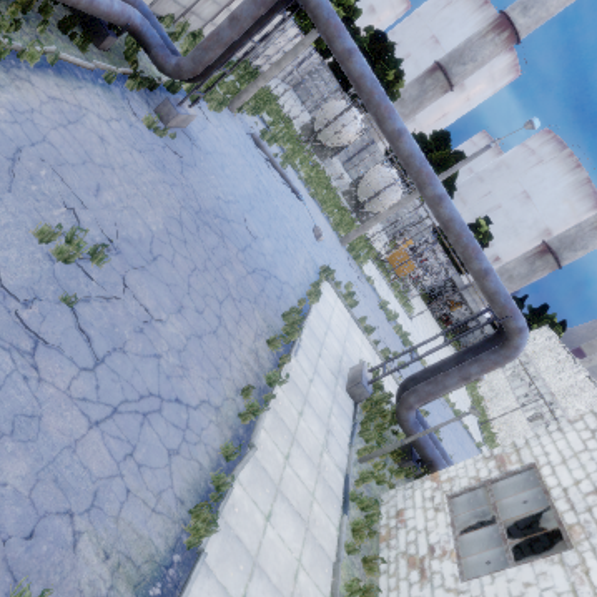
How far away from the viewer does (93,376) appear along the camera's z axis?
23.7ft

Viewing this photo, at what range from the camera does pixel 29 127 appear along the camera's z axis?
30.7 ft

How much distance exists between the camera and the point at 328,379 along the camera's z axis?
53.4ft

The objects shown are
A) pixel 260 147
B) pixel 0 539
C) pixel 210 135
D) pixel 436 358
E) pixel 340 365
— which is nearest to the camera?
pixel 0 539

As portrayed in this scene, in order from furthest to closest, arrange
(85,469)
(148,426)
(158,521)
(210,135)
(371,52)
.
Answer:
(371,52) > (210,135) > (148,426) > (158,521) > (85,469)

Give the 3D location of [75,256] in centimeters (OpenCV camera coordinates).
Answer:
(-351, -64, 800)

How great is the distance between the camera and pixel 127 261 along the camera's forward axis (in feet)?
31.9

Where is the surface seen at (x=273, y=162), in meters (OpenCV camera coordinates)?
(-1.38, -6.34, 26.11)

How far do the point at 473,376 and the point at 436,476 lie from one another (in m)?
3.63

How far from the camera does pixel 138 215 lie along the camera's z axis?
1125 centimetres

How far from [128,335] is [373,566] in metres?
7.38

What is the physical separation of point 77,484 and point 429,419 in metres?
22.3

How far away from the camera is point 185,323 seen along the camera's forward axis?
411 inches

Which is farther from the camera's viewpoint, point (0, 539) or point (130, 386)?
point (130, 386)

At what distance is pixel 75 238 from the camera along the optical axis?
28.5ft

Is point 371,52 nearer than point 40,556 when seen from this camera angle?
No

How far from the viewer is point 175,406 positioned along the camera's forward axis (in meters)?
8.57

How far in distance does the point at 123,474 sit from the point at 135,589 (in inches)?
57.4

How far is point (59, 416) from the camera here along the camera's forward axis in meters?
6.24

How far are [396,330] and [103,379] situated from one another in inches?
970

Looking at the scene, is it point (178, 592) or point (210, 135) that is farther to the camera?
point (210, 135)

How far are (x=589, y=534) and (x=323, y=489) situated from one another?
4.93 m

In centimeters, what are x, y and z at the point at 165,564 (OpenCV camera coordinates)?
(-173, 347, 644)
